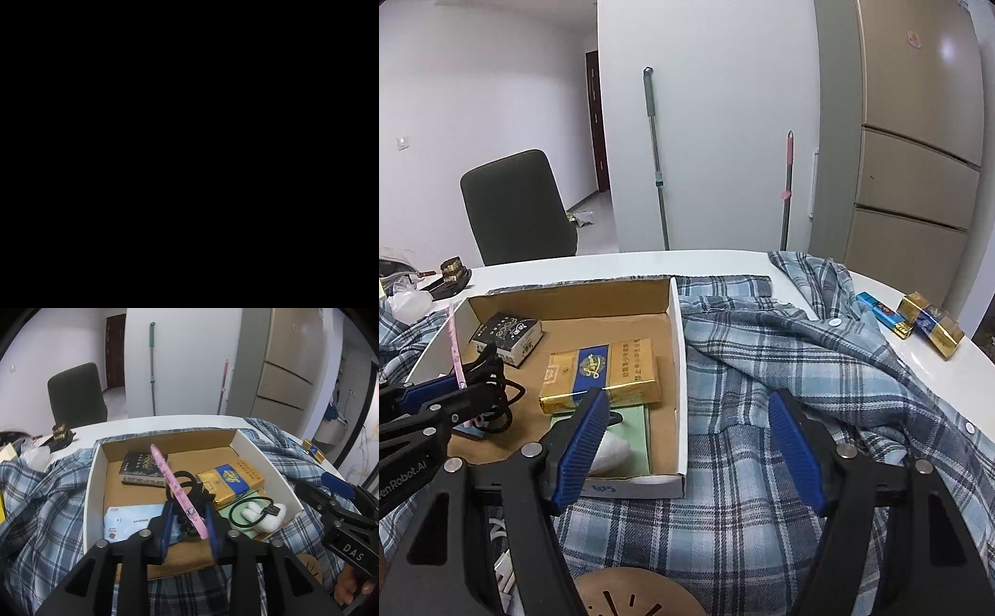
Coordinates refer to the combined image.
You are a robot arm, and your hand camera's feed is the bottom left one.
### Guess how far the spot at (251, 466) is from the lens.
A: 8.1 inches
B: 30.7 inches
C: 15.8 inches
A

### Need depth of the pale blue tissue pack @ (132, 522) from the camera.
A: 5.1 inches
B: 3.5 inches
A

### closer to camera: the open cardboard box @ (265, 462) or the spot at (235, 404)?
A: the spot at (235, 404)
B: the open cardboard box @ (265, 462)
B

### what is distance of the black pack @ (143, 469) to the camera
A: 22.1 inches
B: 7.3 inches
C: 12.7 inches
B

### between the spot at (103, 383) and the pink card tag @ (176, 490) which is further from camera
A: the spot at (103, 383)
B: the pink card tag @ (176, 490)
A

